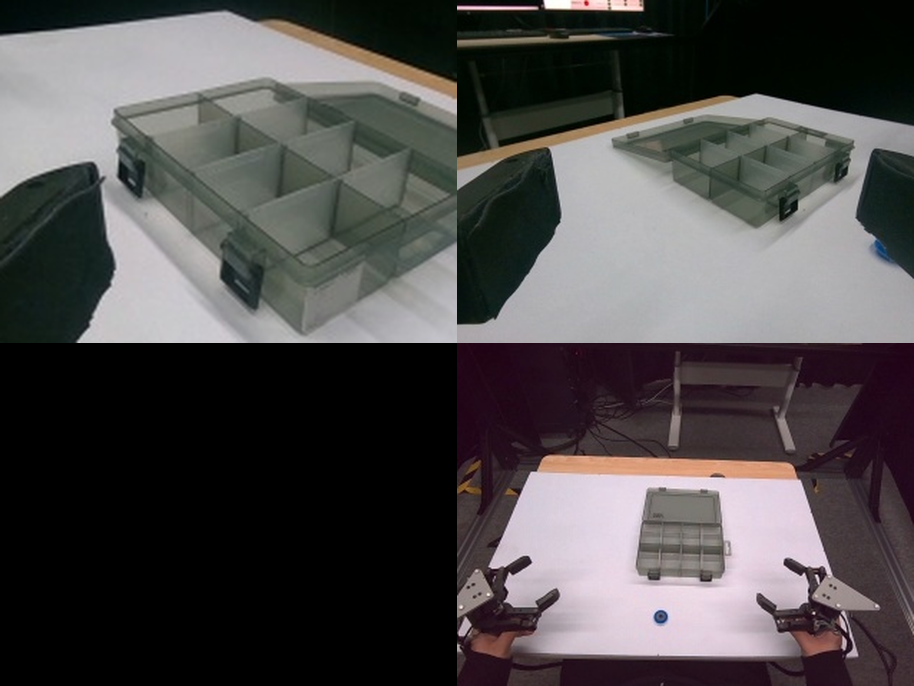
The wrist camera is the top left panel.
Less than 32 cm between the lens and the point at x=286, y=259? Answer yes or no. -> Yes
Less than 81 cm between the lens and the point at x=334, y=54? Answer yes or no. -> Yes
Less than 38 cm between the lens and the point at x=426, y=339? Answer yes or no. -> Yes
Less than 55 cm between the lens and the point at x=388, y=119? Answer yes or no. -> Yes
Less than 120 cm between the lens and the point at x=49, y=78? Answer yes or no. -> Yes
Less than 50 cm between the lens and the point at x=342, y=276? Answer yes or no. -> Yes
